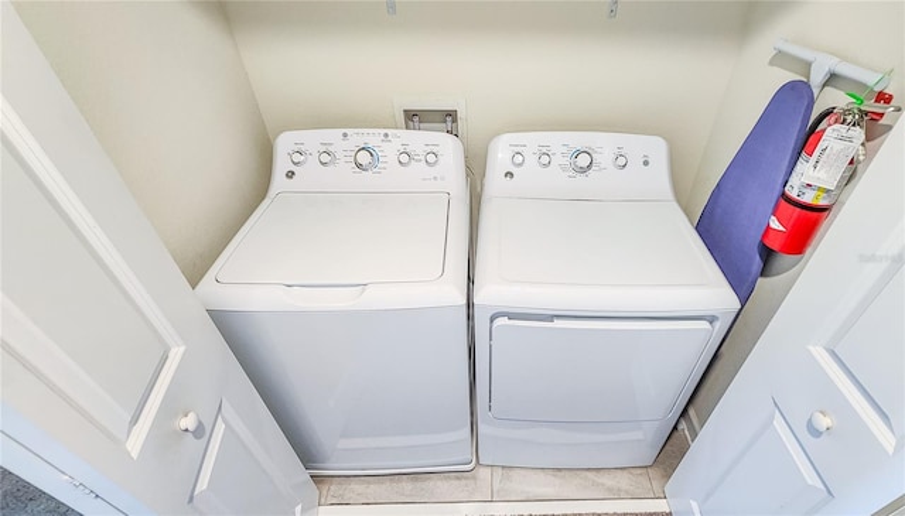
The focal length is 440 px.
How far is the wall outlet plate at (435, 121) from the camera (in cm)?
156.6
